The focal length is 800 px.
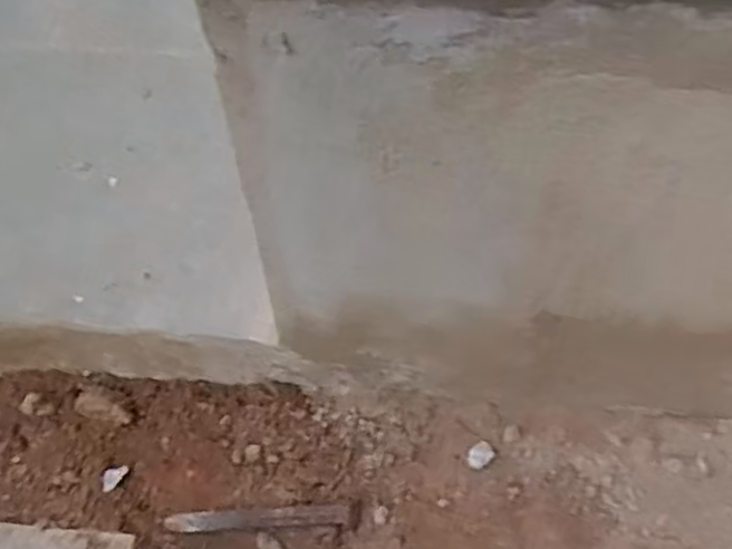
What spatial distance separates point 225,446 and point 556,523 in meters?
0.26

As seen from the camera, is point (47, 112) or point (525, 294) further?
point (47, 112)

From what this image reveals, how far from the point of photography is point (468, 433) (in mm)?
637

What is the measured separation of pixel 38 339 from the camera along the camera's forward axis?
686 millimetres

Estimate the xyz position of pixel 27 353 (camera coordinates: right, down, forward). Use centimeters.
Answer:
(-29.8, 6.9, 69.4)

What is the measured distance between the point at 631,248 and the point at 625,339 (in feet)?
0.33

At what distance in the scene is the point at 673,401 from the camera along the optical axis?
1.989 ft

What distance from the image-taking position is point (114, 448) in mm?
664

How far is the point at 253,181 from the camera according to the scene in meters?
0.44

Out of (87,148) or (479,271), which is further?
(87,148)

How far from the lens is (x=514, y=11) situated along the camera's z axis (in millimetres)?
328

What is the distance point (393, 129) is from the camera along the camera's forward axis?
0.40m

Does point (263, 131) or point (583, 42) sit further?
point (263, 131)

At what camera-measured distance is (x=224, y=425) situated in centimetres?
65.8

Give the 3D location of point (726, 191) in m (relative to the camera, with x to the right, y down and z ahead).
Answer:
(0.183, -0.042, 0.417)

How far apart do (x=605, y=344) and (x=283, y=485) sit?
26.7 centimetres

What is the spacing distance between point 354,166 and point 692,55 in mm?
168

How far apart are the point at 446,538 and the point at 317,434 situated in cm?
12.9

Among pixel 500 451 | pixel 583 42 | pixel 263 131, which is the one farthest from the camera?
pixel 500 451

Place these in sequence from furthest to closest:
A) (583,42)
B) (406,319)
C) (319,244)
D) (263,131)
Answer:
1. (406,319)
2. (319,244)
3. (263,131)
4. (583,42)

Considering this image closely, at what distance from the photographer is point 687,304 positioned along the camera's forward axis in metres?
0.51

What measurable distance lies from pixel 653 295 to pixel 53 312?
1.540ft

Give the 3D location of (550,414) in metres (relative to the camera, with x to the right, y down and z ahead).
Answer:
(0.143, 0.109, 0.629)
